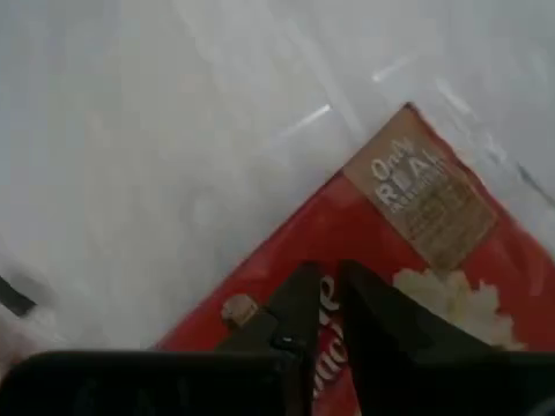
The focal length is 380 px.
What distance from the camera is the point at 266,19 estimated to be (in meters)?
0.122

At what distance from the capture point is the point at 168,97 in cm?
12.5

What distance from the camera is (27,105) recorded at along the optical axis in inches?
5.08

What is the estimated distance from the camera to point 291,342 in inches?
2.36

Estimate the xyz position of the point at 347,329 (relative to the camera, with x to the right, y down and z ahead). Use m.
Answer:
(0.018, 0.031, 0.093)

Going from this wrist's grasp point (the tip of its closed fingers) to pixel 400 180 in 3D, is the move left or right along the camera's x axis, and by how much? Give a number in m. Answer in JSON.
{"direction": "right", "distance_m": 0.021}

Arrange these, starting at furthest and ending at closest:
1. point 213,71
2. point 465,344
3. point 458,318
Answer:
1. point 213,71
2. point 458,318
3. point 465,344

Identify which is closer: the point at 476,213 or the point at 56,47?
the point at 476,213

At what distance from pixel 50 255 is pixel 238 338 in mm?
97

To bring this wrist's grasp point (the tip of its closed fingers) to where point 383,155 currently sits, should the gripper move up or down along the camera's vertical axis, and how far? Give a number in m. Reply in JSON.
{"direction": "up", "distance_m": 0.034}

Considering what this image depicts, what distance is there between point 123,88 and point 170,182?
0.115 ft

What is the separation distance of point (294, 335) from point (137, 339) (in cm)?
8.4

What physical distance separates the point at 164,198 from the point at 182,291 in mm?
31

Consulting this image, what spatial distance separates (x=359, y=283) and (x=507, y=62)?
87mm

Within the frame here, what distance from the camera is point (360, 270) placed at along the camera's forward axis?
9.5 cm

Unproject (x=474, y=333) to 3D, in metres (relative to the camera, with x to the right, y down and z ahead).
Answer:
(0.055, 0.035, 0.102)

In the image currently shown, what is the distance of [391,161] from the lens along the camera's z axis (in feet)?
0.348

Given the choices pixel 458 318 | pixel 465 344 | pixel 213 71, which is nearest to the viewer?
pixel 465 344

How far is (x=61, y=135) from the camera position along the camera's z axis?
5.04 inches

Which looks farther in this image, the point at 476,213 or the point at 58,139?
the point at 58,139

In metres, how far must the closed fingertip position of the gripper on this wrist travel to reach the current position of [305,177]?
0.032

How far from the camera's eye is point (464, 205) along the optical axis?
10.6 centimetres

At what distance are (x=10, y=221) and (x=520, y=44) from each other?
0.177 m

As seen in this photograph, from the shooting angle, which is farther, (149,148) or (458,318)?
(149,148)

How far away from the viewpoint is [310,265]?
0.326 feet

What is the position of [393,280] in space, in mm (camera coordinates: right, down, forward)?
(32, 20, 103)

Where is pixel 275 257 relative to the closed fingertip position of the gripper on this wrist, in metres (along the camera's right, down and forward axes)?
(-0.014, -0.005, 0.001)
